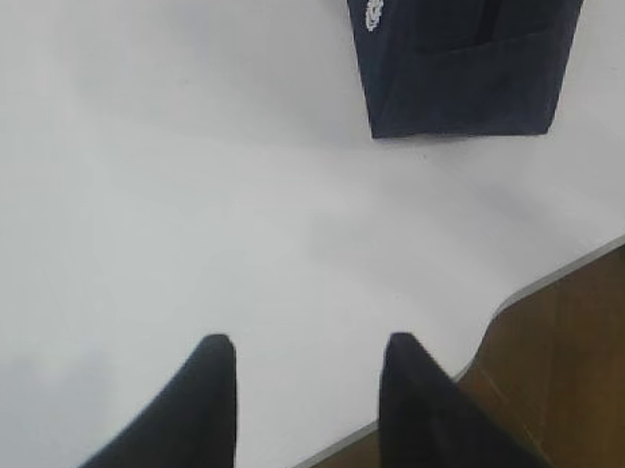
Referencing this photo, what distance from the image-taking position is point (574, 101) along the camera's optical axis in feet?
1.644

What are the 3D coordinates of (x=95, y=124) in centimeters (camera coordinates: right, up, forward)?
(-16.5, 8.3, 49.9)

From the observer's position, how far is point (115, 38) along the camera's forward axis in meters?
0.551

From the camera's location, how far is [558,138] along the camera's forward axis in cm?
48.3

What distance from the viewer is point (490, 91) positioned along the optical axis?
0.434 m

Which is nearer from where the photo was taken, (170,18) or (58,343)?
(58,343)

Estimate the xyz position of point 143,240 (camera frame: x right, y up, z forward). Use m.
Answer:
(-0.113, -0.004, 0.441)

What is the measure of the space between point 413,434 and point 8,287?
38.7 centimetres

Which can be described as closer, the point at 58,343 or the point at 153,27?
the point at 58,343

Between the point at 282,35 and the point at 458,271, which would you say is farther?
the point at 282,35

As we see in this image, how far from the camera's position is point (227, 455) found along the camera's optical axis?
0.107 m

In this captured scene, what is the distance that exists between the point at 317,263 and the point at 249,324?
0.196 ft

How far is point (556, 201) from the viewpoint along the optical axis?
45.2cm

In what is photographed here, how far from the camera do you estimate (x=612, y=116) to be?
0.493m

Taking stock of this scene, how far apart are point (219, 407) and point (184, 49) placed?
0.489 metres

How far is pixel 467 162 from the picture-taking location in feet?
1.549

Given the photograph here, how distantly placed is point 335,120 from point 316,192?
0.068 m

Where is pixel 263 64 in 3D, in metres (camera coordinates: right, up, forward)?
(-0.039, 0.138, 0.532)

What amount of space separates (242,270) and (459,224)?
0.147 m

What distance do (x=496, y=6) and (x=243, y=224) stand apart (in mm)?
207

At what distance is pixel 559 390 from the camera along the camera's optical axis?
43.19 inches
